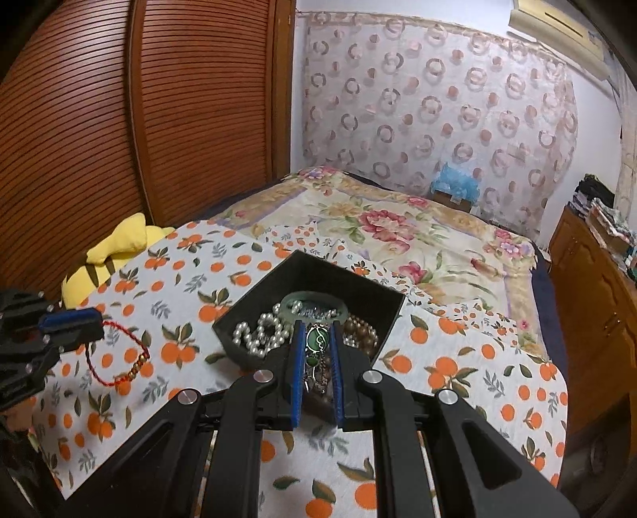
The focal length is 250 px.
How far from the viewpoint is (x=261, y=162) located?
3.935ft

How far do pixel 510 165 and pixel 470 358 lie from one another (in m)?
1.874

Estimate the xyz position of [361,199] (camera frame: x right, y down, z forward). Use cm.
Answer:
(22.8, -35.8, 120.9)

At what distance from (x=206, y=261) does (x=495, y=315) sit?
0.797 m

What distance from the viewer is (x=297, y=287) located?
287 millimetres

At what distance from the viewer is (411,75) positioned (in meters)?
1.307

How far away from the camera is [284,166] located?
7.135ft

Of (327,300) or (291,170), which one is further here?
(291,170)

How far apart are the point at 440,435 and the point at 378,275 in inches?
27.01

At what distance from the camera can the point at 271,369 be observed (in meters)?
0.087

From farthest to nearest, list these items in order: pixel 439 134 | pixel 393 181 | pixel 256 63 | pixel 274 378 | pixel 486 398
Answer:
pixel 393 181
pixel 439 134
pixel 256 63
pixel 486 398
pixel 274 378

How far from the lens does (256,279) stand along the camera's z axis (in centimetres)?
31.4

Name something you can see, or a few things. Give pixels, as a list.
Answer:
- green pendant necklace [316, 339]
- red cord bracelet [119, 354]

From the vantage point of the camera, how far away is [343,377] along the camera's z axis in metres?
0.082

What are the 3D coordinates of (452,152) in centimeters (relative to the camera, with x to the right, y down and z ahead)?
(103.9, -89.2, 152.2)

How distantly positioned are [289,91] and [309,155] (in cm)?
66.3

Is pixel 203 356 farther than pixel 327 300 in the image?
No

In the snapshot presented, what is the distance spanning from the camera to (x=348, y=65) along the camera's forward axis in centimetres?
146.4
